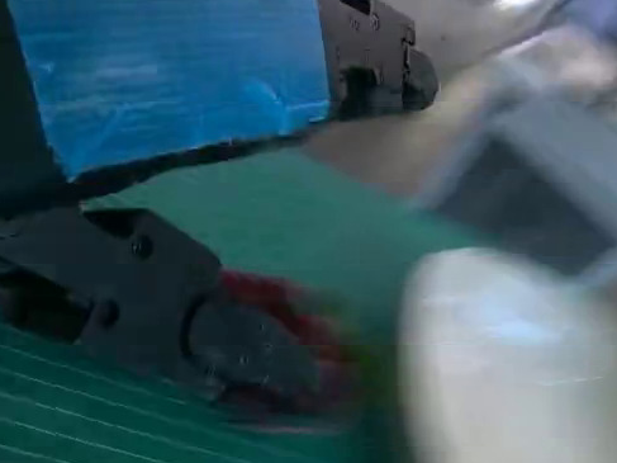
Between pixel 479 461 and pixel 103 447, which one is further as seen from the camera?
pixel 479 461

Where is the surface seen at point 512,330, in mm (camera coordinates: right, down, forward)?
(157, 76, 373)

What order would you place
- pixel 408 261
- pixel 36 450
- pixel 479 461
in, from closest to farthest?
pixel 36 450, pixel 479 461, pixel 408 261

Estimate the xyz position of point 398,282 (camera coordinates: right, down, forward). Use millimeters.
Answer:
(76, 43, 416)

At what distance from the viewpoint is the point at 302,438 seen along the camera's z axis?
0.861 ft

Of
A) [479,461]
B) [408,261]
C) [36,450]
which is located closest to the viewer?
[36,450]

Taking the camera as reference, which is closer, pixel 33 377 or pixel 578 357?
pixel 33 377

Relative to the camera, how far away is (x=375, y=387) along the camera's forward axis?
0.315m

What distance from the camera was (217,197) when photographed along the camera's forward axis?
36.1 cm

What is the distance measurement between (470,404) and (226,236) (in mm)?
200

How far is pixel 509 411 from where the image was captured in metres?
0.348

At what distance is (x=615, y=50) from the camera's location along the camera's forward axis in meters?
1.162

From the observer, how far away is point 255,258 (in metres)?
0.339

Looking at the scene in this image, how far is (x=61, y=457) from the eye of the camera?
7.91 inches

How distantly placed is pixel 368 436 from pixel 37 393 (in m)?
0.172

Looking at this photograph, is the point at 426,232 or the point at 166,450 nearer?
the point at 166,450

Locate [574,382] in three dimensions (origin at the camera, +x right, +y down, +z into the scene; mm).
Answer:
(206, 117, 371)

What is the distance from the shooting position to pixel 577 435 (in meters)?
0.352

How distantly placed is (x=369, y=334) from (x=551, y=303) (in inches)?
6.11

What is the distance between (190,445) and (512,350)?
0.822ft

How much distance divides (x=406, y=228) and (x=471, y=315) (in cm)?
14.9

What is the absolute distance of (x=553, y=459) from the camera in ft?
1.117

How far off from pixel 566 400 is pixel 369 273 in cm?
17.8
